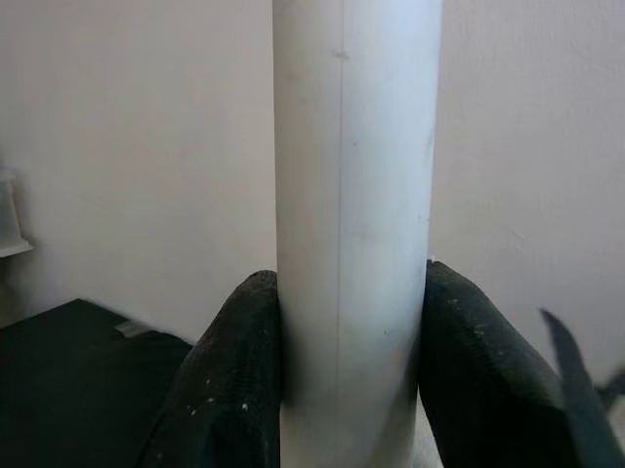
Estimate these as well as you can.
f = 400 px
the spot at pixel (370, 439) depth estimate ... 3.0 in
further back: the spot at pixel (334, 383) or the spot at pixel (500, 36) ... the spot at pixel (500, 36)
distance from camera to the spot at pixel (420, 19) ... 2.6 in
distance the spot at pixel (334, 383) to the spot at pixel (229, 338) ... 0.9 in
